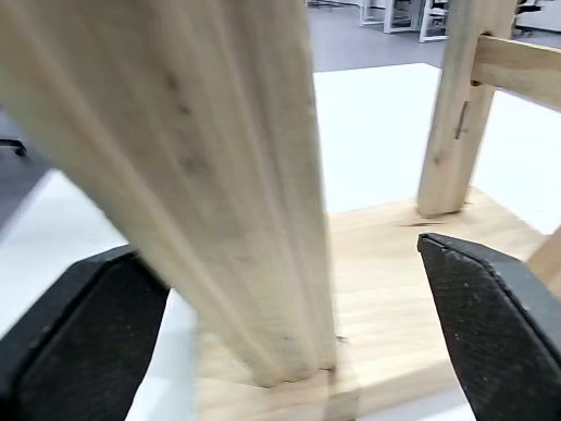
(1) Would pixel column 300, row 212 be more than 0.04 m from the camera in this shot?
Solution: Yes
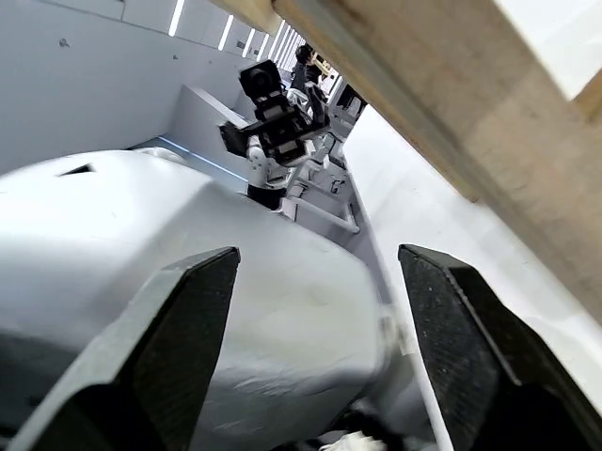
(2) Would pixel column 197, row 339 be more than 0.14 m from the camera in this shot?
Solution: No
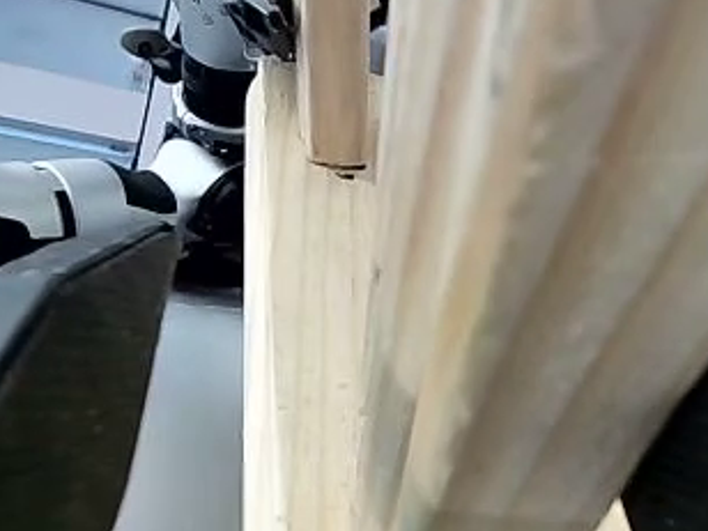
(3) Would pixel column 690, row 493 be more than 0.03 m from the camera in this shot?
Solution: Yes
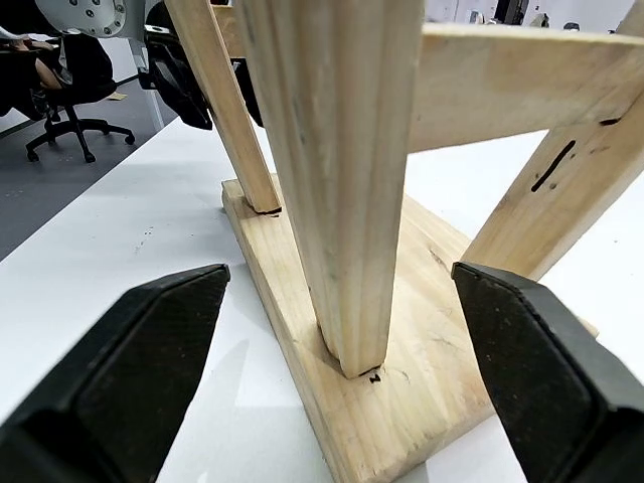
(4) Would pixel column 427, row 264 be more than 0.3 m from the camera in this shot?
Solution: No
